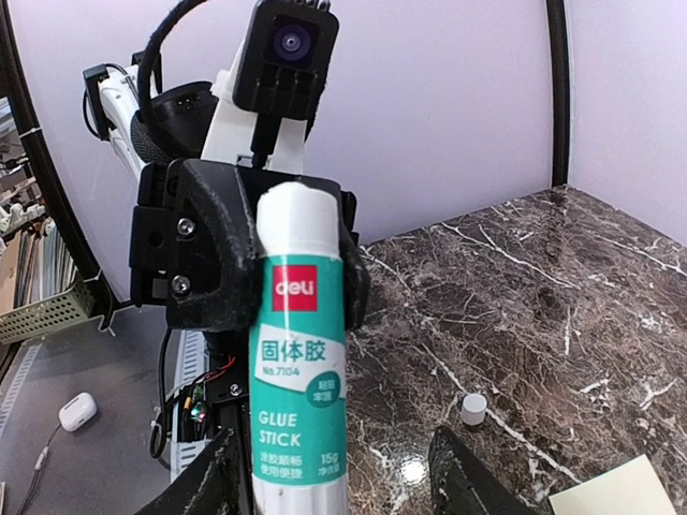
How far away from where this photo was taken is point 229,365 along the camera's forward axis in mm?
423

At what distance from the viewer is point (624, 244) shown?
489 mm

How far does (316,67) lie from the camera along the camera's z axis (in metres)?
0.14

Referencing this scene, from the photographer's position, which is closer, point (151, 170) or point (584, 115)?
point (151, 170)

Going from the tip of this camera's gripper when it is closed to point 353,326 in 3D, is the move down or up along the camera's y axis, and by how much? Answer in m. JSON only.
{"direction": "up", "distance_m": 0.036}

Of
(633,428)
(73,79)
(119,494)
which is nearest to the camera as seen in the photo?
(633,428)

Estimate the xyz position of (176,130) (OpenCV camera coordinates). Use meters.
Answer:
(-0.094, -0.077, 0.198)

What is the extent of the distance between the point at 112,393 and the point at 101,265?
0.26 meters

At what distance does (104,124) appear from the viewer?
14.12 inches

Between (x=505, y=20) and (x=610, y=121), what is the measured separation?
0.957ft

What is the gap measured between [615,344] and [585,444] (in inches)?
5.78

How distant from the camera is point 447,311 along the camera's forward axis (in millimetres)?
460

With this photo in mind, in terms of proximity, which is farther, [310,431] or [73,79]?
[73,79]

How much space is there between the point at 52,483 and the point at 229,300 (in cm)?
46.6

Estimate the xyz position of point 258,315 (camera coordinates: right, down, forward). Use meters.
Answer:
(-0.016, 0.013, 0.079)

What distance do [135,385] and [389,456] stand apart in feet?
1.13

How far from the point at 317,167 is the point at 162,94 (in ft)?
1.39

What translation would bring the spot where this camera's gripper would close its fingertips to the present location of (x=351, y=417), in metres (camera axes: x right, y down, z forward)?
(0.018, 0.111, 0.259)

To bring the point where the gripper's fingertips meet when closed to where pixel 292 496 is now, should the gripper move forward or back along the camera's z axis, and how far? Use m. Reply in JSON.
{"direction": "back", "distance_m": 0.026}

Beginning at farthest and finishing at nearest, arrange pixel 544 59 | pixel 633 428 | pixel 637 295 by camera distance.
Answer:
pixel 544 59 → pixel 637 295 → pixel 633 428

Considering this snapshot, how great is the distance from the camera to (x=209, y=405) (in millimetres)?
388

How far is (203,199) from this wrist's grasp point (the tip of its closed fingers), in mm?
81

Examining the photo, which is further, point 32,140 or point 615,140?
point 615,140

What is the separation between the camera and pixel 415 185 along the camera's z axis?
676 millimetres

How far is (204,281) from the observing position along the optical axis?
12.9cm

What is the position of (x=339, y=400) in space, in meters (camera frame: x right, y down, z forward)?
(0.001, 0.031, 0.077)

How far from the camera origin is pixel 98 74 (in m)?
0.31
